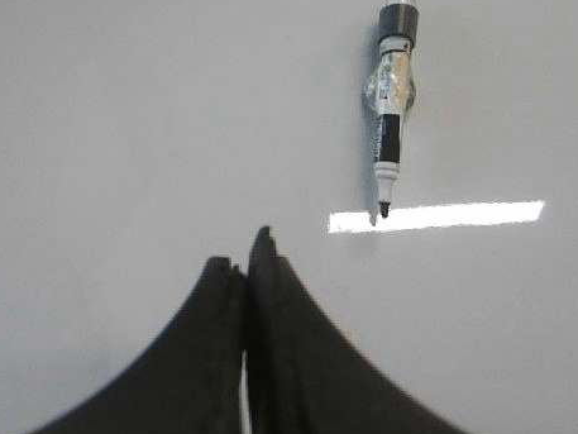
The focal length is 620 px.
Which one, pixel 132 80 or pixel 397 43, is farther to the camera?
pixel 132 80

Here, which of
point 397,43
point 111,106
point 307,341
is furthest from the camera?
point 111,106

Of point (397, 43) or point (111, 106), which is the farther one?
point (111, 106)

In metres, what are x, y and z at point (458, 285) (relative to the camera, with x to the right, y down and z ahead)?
(0.096, 0.038, 0.368)

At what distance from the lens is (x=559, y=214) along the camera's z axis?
371 millimetres

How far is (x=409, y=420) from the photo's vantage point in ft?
0.234

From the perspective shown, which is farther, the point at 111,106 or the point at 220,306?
the point at 111,106

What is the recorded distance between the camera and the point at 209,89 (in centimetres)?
38.2

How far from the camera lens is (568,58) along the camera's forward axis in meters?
0.380

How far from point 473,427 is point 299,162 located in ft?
0.574

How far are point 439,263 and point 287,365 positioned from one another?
0.299 m

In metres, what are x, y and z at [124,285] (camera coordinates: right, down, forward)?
(-0.098, 0.041, 0.371)

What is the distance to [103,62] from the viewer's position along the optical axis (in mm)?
385

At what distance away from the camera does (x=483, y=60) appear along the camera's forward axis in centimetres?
38.1

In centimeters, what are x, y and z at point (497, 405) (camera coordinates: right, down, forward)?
(11.4, 10.2, 36.2)

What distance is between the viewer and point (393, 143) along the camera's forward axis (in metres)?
0.350

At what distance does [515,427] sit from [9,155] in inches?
13.19

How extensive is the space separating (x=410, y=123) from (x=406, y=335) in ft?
0.408

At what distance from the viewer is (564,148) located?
37.5 cm

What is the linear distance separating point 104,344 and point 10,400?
0.204 feet

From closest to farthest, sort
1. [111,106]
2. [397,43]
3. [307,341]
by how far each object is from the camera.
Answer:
[307,341]
[397,43]
[111,106]

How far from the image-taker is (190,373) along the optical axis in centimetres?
7.9

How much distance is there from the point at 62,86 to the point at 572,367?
34.2 centimetres
